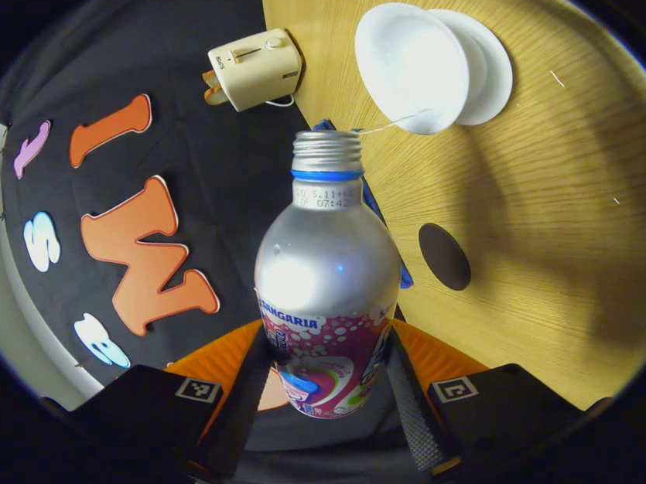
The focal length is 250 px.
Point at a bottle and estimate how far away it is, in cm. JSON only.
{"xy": [327, 269], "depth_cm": 8.4}
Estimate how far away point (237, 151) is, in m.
0.544
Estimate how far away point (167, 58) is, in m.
0.362
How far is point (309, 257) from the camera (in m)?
0.086
